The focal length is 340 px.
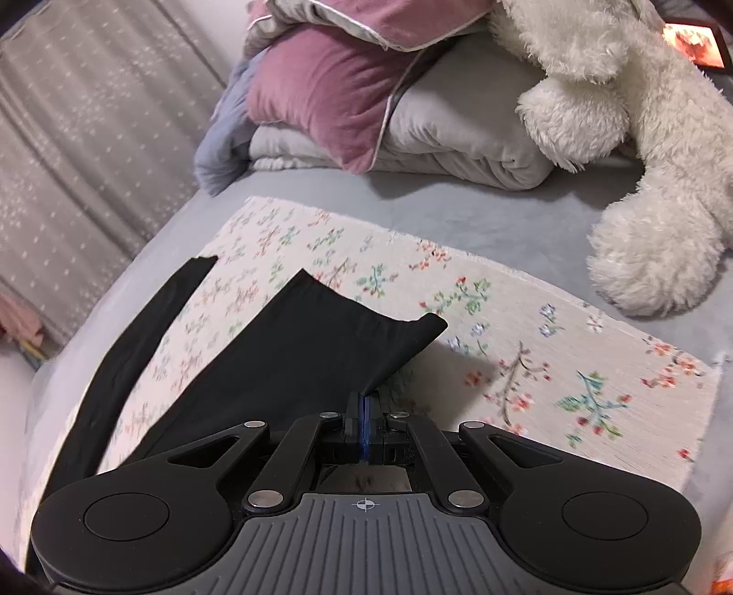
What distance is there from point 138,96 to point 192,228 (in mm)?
1544

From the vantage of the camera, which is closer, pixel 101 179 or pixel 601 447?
pixel 601 447

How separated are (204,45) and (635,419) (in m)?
2.618

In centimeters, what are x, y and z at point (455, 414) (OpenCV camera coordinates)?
(6.4, 7.0, 23.5)

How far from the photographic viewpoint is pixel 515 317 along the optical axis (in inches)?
10.16

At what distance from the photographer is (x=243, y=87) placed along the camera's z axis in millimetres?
819

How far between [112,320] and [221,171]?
0.599m

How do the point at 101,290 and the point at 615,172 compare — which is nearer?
the point at 615,172

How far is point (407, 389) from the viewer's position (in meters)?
0.266

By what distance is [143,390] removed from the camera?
475 millimetres

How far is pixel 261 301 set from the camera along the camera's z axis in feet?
1.459

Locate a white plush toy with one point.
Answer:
(642,137)

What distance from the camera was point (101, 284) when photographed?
1.819 metres

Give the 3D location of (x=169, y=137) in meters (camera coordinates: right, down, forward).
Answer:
(-1.290, -1.179, 1.727)

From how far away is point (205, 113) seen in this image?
1.779 metres

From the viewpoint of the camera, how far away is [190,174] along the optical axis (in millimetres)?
1927

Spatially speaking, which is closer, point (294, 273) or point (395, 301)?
point (395, 301)

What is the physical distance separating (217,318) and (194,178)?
198.1 cm

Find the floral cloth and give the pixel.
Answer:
[549,347]
